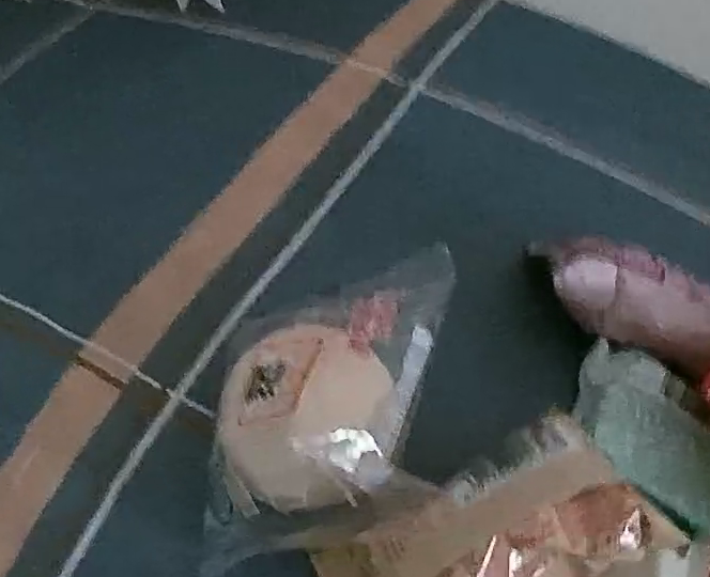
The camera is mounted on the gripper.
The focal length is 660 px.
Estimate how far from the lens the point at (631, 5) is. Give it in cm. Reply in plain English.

The camera is 44.4 centimeters from the point at (631, 5).

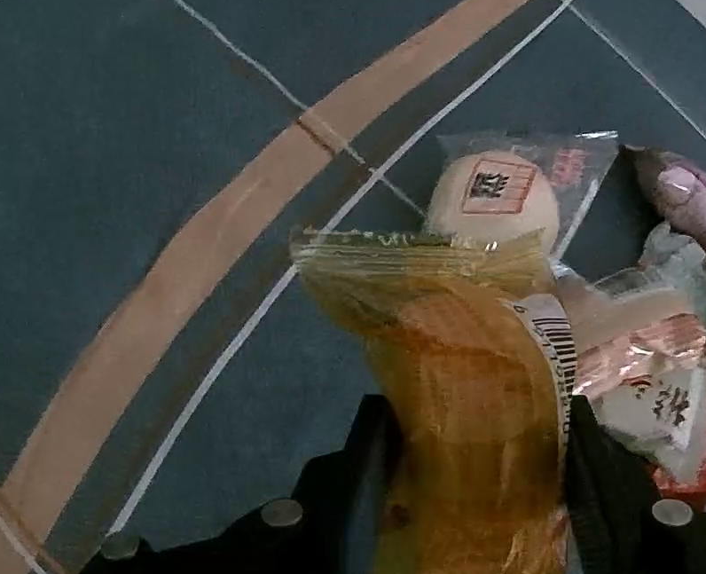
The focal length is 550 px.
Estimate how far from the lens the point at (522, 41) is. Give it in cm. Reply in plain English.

The camera is 32.9 centimeters from the point at (522, 41).

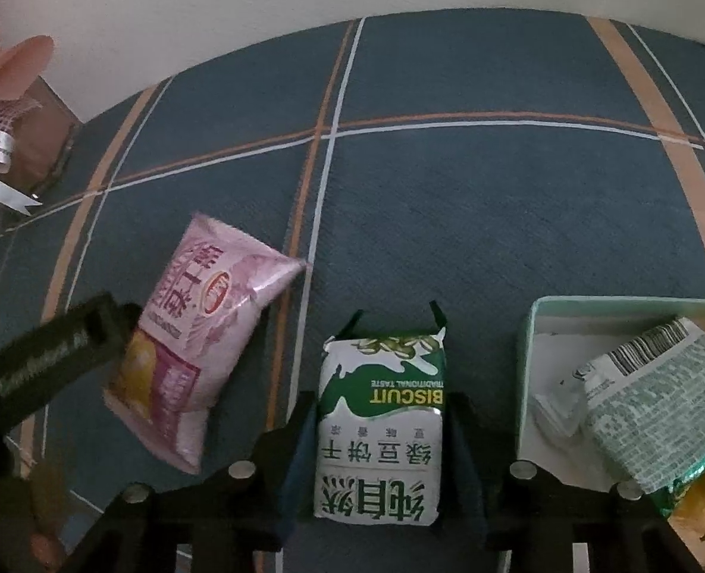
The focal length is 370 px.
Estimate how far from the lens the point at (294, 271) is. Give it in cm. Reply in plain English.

The camera is 15.2 centimeters from the point at (294, 271).

